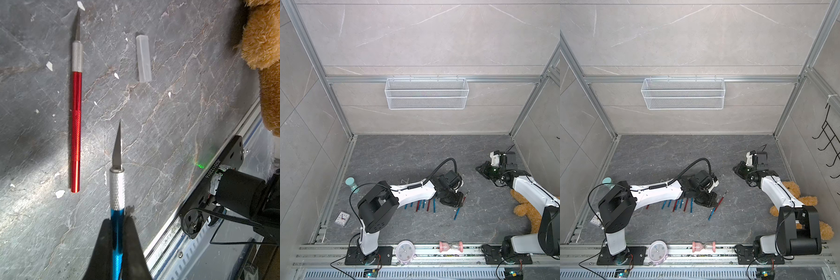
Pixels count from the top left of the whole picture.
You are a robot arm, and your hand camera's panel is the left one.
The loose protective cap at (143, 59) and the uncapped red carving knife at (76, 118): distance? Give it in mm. 82 millimetres.
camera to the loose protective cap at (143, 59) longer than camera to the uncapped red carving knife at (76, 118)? Yes.
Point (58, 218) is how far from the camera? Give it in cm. 13.7 centimetres.
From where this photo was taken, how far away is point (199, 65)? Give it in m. 0.232 metres.
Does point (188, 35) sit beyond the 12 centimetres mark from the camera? Yes.
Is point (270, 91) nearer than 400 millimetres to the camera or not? Yes.
